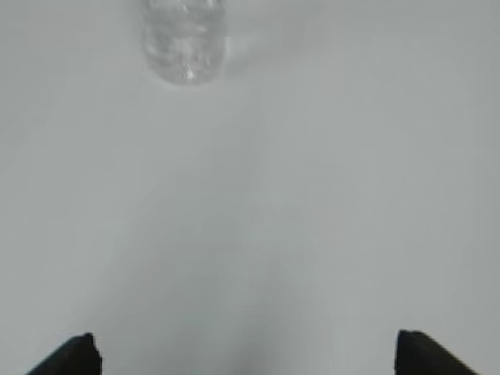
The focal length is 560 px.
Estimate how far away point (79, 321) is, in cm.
35.9
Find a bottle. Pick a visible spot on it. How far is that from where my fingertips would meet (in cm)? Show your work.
Where the fingertips would meet: pixel (246, 372), depth: about 12.1 cm
Bottle: pixel (184, 39), depth: about 39.7 cm
Forward = object depth - fingertip depth = 39.7 - 12.1 = 27.6 cm
Right of the fingertips: about -4.6 cm
Down from the fingertips: about -17.6 cm
Total distance = sqrt(forward^2 + right^2 + down^2) = sqrt(27.6^2 + (-4.6)^2 + (-17.6)^2) = 33.1 cm
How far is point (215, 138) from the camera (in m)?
0.432
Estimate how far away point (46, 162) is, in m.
0.416
